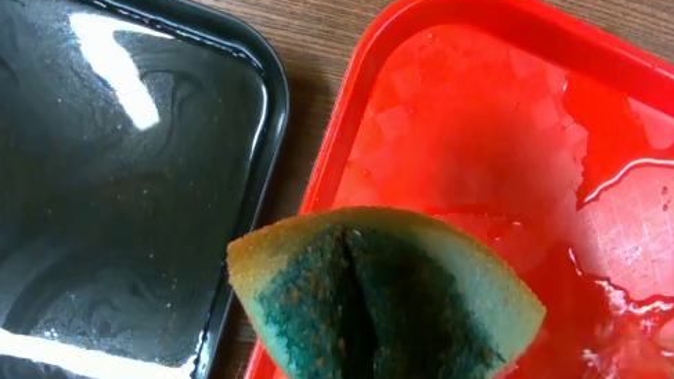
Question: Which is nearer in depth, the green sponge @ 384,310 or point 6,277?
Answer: the green sponge @ 384,310

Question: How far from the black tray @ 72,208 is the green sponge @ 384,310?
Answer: approx. 159 millimetres

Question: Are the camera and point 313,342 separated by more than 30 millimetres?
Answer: yes

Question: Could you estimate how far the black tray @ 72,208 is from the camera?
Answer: approx. 183 millimetres

